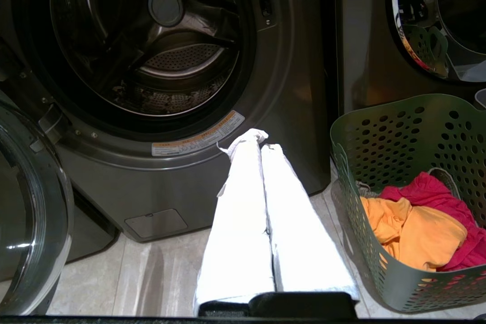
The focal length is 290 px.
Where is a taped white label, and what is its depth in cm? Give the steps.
Position in the image: (177, 147)
Edges: (153, 156), (244, 118)
Size in the image = sqrt((244 - 153)^2 + (156 - 118)^2) = 99 px
True size: about 23.8 cm
Depth = focal length * true size / size in the image = 290 * 23.8 / 99 = 69.7 cm
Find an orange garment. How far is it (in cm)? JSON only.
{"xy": [419, 234], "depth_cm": 56.5}
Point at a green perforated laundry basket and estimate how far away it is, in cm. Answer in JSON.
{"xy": [419, 133], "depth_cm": 69.0}
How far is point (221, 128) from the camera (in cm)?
69.6
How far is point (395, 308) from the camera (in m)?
0.598
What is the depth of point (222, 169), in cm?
74.0
